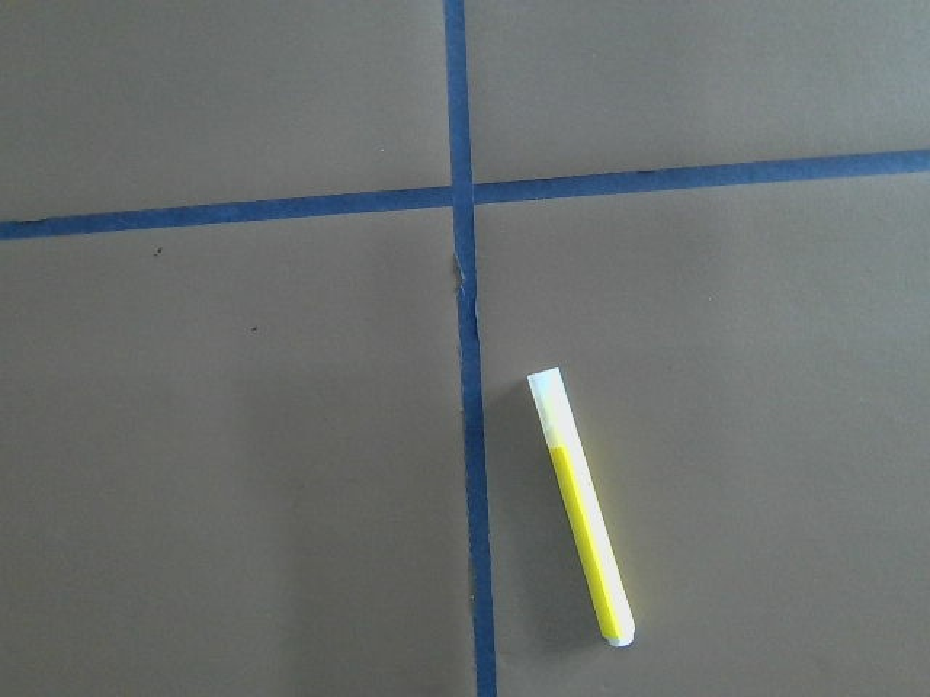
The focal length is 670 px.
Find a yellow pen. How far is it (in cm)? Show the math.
Location: (581, 508)
Endpoints: (543, 370), (622, 645)
Size in pixels = √((622 − 543)² + (645 − 370)²) = 286 px
Real size ≈ 13.4 cm
Distance = focal length × real size ÷ size in pixels = 670 × 13.4 ÷ 286 = 31.4 cm
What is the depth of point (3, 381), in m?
0.35
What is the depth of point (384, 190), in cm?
33.6
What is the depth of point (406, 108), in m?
0.34
